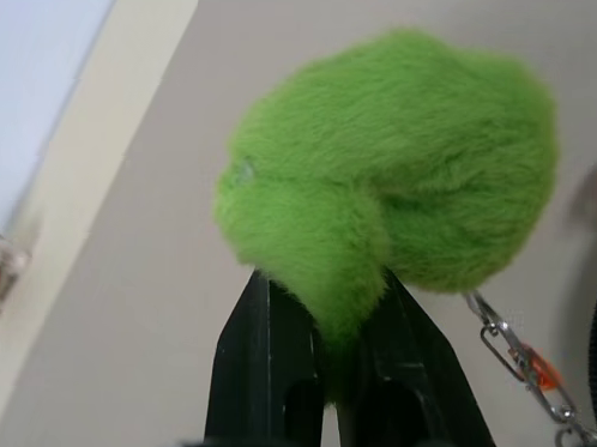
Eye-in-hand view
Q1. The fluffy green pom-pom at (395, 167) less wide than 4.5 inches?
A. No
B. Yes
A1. B

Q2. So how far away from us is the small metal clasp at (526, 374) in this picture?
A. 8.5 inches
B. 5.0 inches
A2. B

